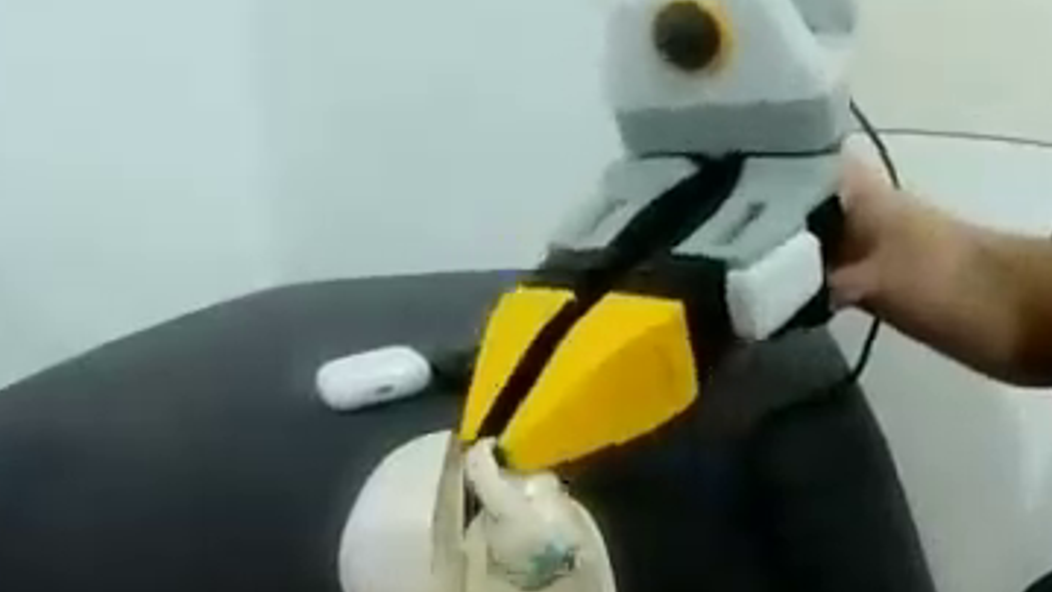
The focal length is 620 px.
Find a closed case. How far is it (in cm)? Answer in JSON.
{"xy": [370, 379], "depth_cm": 30.1}
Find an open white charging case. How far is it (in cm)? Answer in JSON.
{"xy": [479, 590], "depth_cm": 9.9}
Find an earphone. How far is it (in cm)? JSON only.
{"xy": [528, 526], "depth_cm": 10.3}
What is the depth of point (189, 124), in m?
0.64
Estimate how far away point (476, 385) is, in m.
0.14
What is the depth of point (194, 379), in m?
0.39
